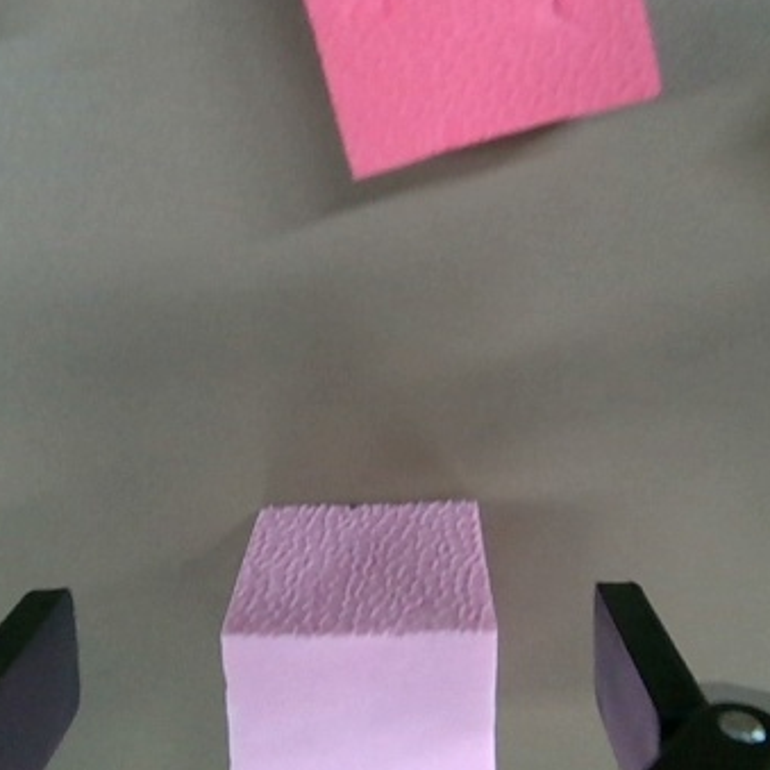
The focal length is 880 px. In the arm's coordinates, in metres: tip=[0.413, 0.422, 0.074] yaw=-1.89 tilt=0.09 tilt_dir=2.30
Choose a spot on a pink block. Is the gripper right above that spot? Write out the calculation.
Pink block: at (360, 641)
Going straight down, the gripper lands at: (364, 443)
Gap right in the picture ~ 0.003 m
Gap up in the picture ~ -0.021 m
Picture right, in the arm's axes = (cos(yaw), sin(yaw)) = (cos(-1.89), sin(-1.89)) = (-0.314, -0.949)
Picture up, in the arm's axes = (-sin(yaw), cos(yaw)) = (0.949, -0.314)
Move = gap right * picture right + gap up * picture up = 0.003 * (-0.314, -0.949) + (-0.021) * (0.949, -0.314) = (-0.021, 0.004) m
New position = tip + move = (0.413, 0.422) + (-0.021, 0.004) = (0.392, 0.426) m
Length of the move = sqrt((-0.021)**2 + 0.004**2) = 0.021 m
Lined up (within 0.02 m)? 0.021 >= 0.02, so no
